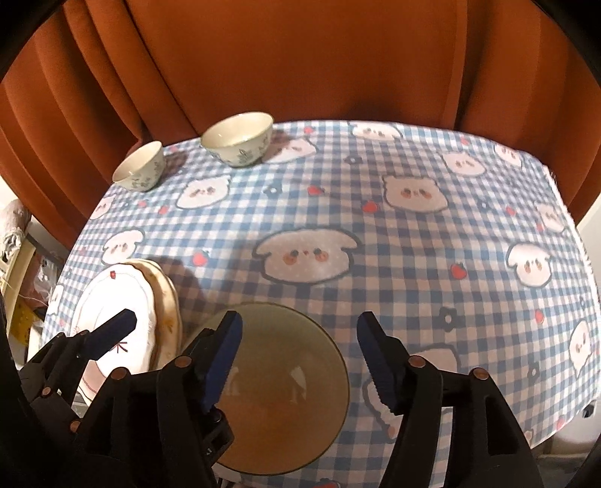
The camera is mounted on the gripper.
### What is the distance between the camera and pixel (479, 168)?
about 321 millimetres

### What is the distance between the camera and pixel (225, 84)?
about 358 millimetres

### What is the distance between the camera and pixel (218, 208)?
about 329 millimetres

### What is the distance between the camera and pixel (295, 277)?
about 253 millimetres

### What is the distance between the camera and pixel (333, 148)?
about 376 millimetres

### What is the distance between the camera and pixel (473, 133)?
about 356 millimetres

